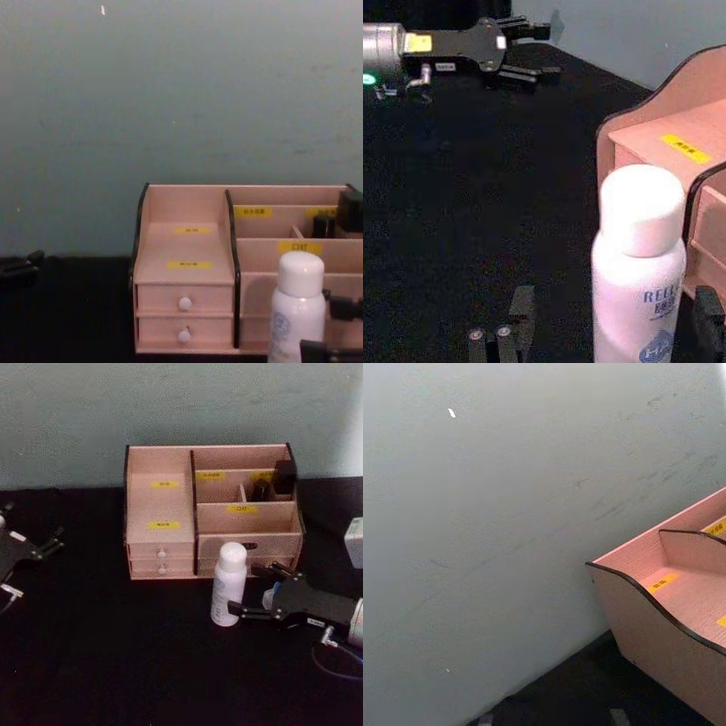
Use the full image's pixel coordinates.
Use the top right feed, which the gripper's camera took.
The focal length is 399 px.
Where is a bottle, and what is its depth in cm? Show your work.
Location: (640, 273)
Edge pixels: (591, 273), (683, 273)
Size in pixels = 683 - 591 = 92 px
True size ≈ 4.2 cm
Depth = focal length × true size / size in pixels = 399 × 4.2 / 92 = 18.2 cm
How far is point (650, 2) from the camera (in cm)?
60.2
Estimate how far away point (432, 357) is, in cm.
25.8
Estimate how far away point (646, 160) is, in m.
0.304
